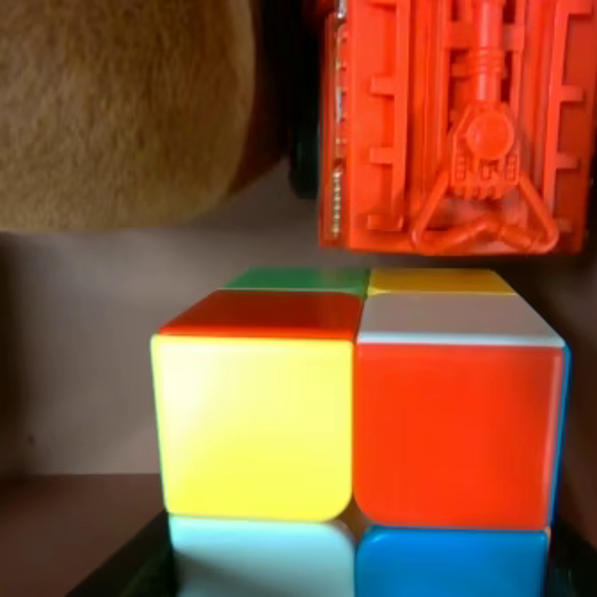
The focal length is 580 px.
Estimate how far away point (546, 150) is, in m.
0.100
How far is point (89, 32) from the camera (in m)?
0.082
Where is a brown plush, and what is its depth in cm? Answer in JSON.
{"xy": [16, 114], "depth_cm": 8.5}
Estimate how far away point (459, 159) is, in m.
0.098
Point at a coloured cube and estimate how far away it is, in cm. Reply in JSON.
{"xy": [446, 583], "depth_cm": 7.6}
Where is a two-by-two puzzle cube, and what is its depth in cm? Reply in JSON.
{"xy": [359, 384], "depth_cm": 6.9}
